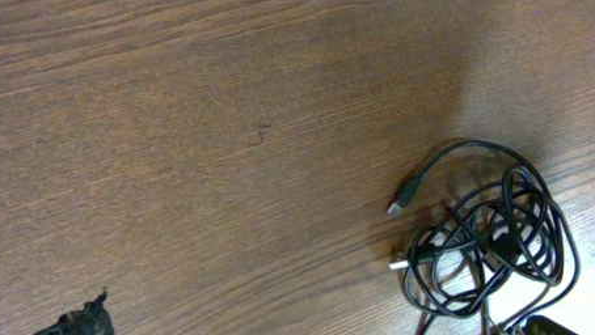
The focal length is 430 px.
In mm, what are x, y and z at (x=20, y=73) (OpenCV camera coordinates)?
(-134, -45, 216)

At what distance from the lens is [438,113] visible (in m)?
0.270

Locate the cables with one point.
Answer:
(488, 242)

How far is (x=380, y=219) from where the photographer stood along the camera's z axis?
264mm

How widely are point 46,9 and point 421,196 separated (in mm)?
230

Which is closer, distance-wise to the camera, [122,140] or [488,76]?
[122,140]

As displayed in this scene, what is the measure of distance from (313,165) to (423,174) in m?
0.073

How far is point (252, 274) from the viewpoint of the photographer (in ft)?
0.808

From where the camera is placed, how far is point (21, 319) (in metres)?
0.220

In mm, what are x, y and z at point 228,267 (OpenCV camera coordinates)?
(-39, 57, 243)

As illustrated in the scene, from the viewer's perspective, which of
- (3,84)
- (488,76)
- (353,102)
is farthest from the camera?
(488,76)

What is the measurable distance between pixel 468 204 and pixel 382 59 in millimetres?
112

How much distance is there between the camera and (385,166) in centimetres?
26.3

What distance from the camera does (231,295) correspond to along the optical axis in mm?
244

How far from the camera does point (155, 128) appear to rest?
23.1 cm

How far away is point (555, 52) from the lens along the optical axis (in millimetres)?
289

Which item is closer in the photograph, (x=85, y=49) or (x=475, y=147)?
(x=85, y=49)

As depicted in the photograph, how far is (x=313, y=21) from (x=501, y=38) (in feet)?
0.427
